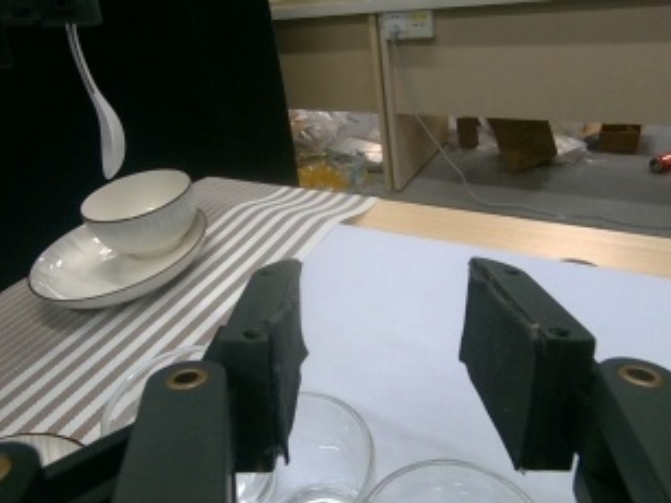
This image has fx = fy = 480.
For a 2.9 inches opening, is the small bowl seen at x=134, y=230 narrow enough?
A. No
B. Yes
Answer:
A
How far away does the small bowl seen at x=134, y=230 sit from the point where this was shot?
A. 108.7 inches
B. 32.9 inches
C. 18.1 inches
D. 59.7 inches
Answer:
C
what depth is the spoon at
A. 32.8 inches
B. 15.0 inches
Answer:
B
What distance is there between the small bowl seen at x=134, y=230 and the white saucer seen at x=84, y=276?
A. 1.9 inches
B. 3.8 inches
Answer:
B
